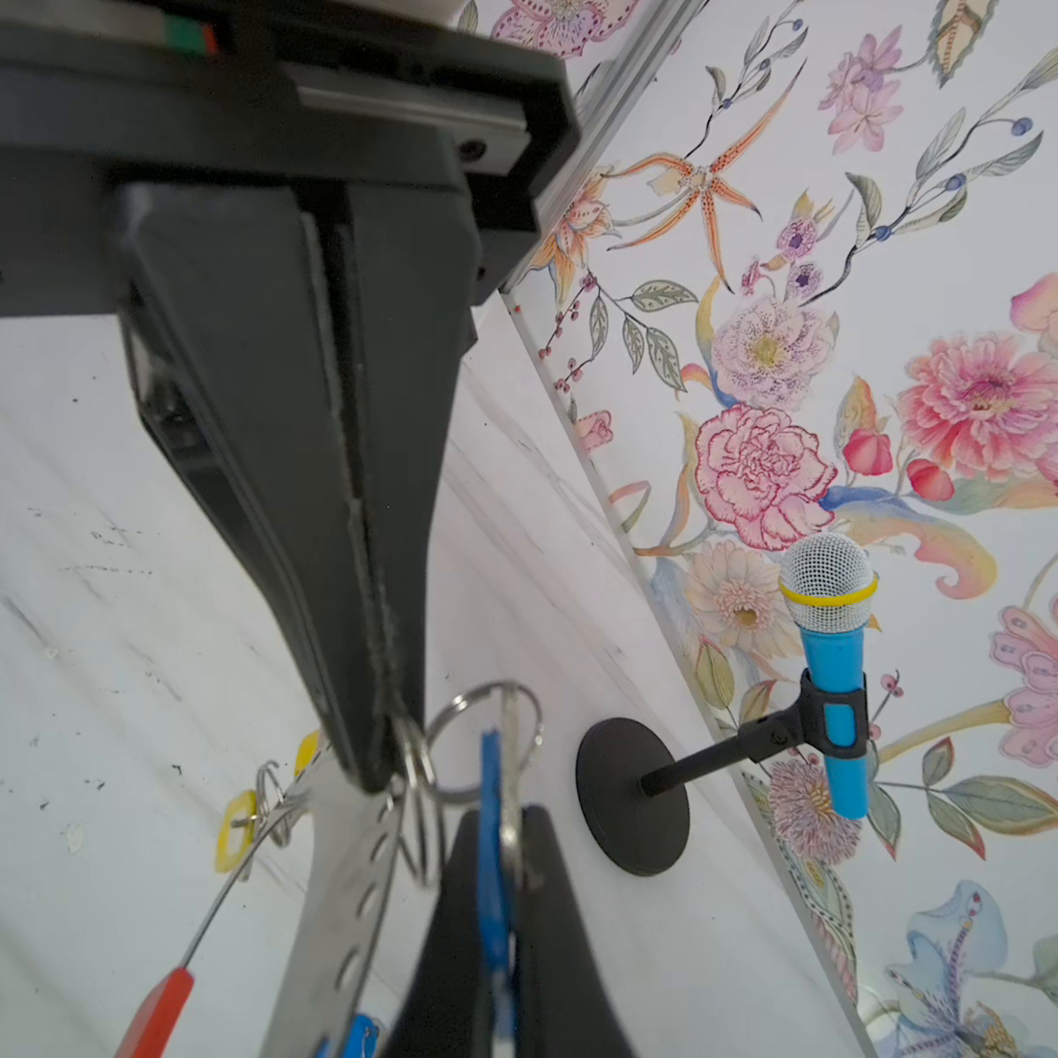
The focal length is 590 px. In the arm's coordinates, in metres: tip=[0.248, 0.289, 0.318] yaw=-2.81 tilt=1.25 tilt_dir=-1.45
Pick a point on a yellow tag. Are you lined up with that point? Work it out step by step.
Yellow tag: at (241, 809)
Going straight down, the gripper lands at: (150, 987)
Error right in the image ≈ 0.021 m
Error up in the image ≈ 0.077 m
Image right, in the arm's axes = (cos(yaw), sin(yaw)) = (cos(-2.81), sin(-2.81)) = (-0.946, -0.326)
Image up, in the arm's axes = (-sin(yaw), cos(yaw)) = (0.326, -0.946)
Move = error right × image right + error up × image up = 0.021 × (-0.946, -0.326) + 0.077 × (0.326, -0.946) = (0.005, -0.080) m
New position = tip + move = (0.248, 0.289) + (0.005, -0.080) = (0.253, 0.209) m
Distance to move = √(0.005² + (-0.080)²) = 0.080 m
Lined up (within 0.02 m)? 0.080 ≥ 0.02, so no
